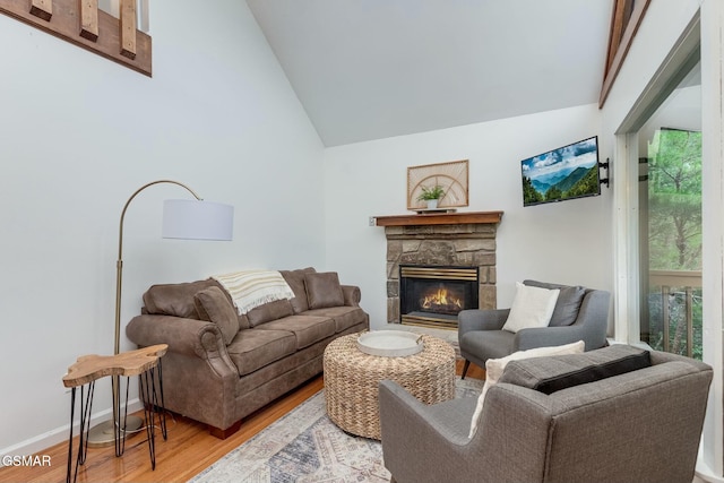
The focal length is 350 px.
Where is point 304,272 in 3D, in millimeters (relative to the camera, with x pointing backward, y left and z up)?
(-4094, 663, -355)

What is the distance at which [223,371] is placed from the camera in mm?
2127

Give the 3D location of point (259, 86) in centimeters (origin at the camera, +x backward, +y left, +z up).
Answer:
(-386, 112, 170)

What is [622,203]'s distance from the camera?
2797 mm

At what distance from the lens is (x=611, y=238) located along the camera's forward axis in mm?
3074

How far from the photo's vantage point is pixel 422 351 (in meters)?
2.34

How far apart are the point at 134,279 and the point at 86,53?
1.55m

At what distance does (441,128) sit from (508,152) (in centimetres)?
84

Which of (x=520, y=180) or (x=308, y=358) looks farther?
(x=520, y=180)

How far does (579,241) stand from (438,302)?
1.70 m

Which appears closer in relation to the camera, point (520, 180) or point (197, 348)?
point (197, 348)

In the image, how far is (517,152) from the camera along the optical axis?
154 inches

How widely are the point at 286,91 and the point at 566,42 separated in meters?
2.98

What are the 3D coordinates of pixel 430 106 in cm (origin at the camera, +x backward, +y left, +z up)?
(-409, -79, 156)

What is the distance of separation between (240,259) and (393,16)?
2.82 meters

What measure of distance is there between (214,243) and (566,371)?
9.87ft

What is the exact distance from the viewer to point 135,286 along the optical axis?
8.51 ft

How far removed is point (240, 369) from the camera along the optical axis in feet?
7.29

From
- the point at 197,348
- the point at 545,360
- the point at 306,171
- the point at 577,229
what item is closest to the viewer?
the point at 545,360

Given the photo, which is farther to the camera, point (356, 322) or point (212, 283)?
point (356, 322)

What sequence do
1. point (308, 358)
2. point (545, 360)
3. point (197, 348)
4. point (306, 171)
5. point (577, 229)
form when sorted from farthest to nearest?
point (306, 171) → point (577, 229) → point (308, 358) → point (197, 348) → point (545, 360)

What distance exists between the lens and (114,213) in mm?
2451

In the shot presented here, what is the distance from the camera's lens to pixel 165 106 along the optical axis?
2.84 meters
